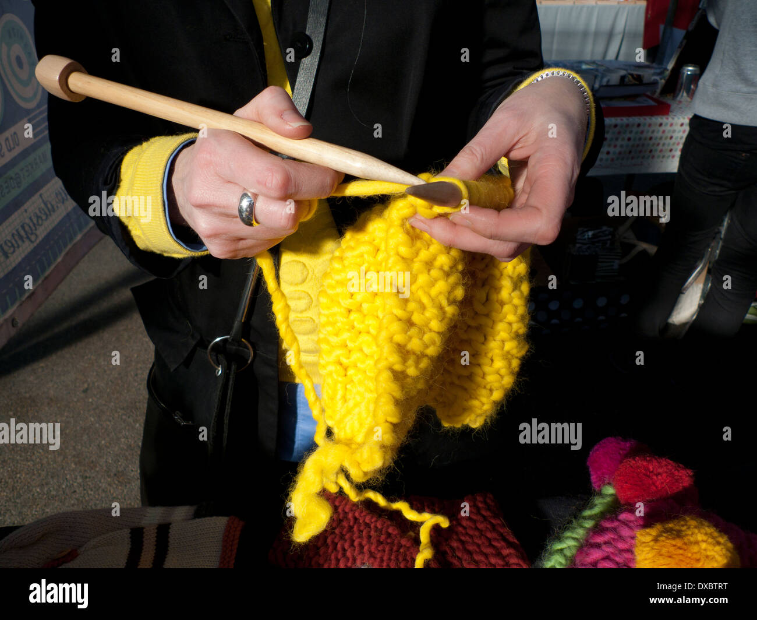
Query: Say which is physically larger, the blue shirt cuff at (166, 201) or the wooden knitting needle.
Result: The wooden knitting needle.
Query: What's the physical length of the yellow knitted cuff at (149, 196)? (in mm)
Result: 87 mm.
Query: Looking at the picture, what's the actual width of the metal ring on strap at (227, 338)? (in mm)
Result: 38 mm.
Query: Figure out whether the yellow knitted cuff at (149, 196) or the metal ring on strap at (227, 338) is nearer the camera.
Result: The yellow knitted cuff.
